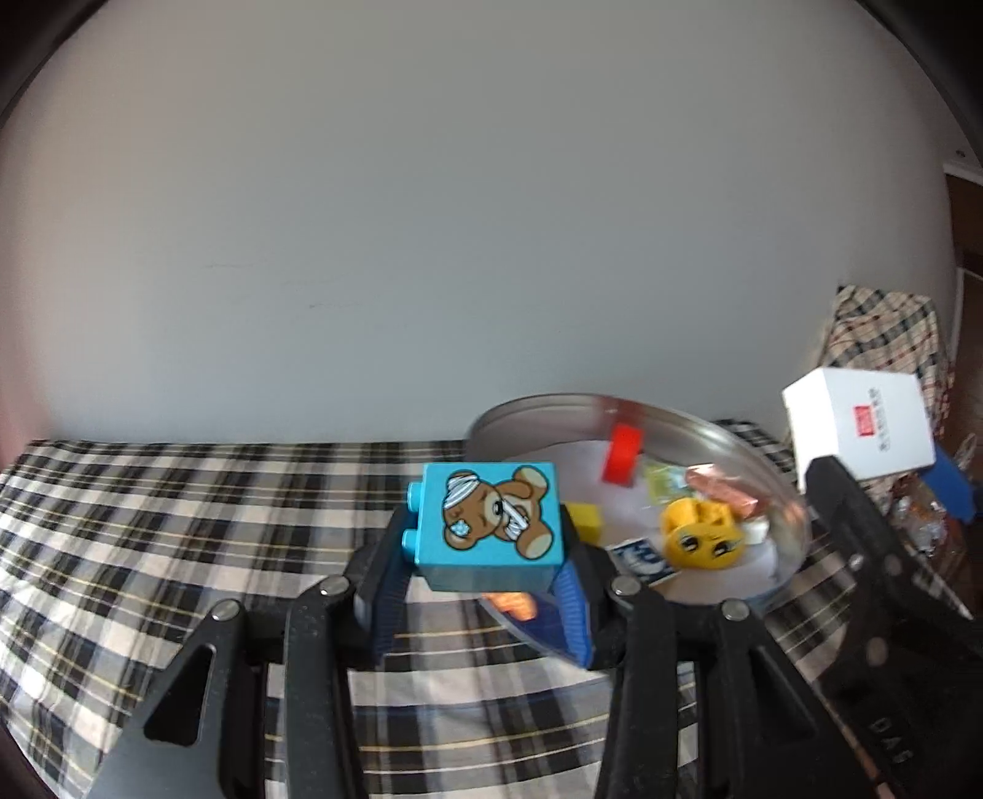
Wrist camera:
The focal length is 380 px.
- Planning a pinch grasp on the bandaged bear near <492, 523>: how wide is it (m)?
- approximately 0.038 m
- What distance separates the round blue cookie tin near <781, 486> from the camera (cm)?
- approximately 22.8 cm
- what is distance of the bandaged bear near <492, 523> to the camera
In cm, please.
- approximately 9.4 cm
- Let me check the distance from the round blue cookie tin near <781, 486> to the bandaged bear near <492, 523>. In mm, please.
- approximately 274 mm
